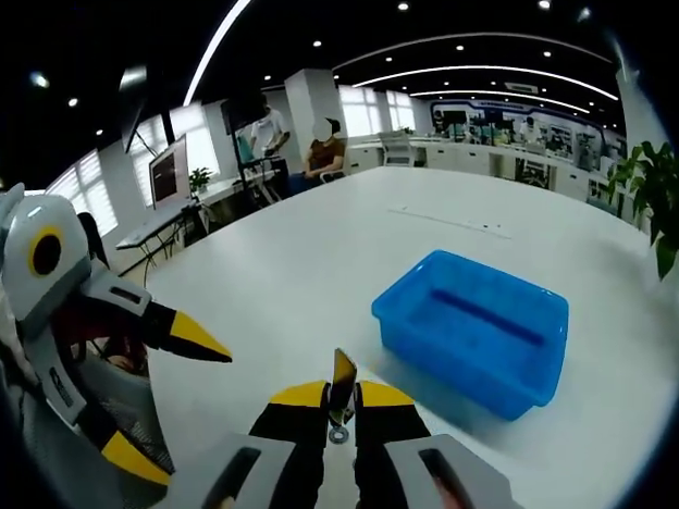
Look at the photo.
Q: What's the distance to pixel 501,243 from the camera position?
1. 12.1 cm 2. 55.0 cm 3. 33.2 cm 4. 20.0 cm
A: 3.
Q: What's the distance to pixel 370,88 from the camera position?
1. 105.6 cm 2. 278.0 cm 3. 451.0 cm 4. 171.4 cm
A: 3.
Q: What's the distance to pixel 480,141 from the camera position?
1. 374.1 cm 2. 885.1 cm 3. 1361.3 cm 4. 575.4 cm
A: 1.
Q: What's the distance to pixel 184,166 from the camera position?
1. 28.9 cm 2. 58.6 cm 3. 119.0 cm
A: 2.
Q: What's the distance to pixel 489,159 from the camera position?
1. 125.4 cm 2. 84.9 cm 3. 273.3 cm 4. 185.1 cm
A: 4.
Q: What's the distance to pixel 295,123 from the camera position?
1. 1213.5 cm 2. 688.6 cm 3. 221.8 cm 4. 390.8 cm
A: 4.
